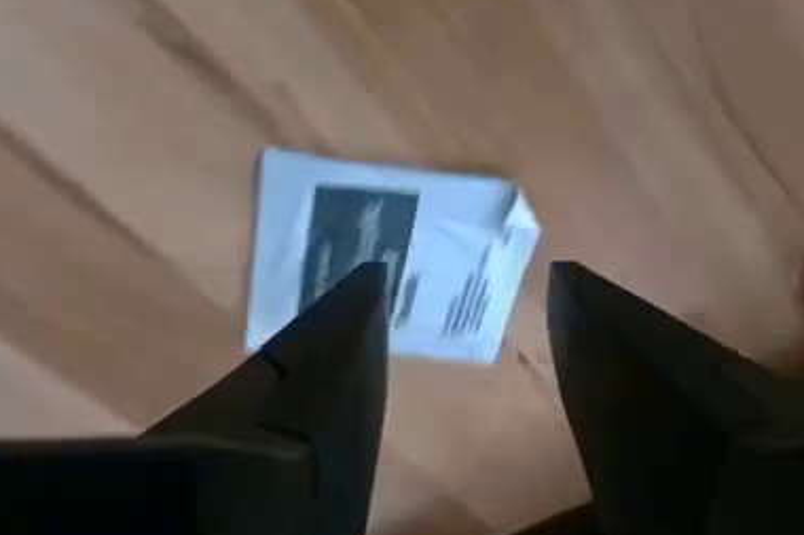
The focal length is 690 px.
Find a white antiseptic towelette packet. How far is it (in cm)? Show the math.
Position in the image: (445, 225)
Edge pixels: (255, 249), (523, 272)
Apparent span = √((523 - 255)² + (272 - 249)²) = 269 px
Actual span ≈ 5.7 cm
Distance = focal length × actual span / apparent span = 690 × 5.7 / 269 = 14.6 cm
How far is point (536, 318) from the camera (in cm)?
15.8
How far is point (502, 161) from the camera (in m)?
0.133
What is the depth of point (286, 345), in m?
0.076
